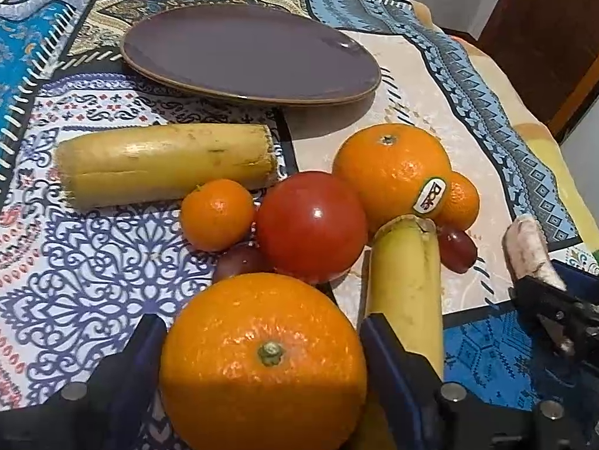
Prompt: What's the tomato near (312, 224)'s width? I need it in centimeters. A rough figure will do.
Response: about 5 cm

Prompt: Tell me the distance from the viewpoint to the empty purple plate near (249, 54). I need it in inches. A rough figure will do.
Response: about 10 in

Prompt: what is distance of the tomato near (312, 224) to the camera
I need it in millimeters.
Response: about 143 mm

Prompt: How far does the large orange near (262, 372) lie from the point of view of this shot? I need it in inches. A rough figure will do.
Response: about 4 in

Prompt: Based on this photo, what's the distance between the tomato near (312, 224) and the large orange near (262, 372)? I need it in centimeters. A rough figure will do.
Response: about 7 cm

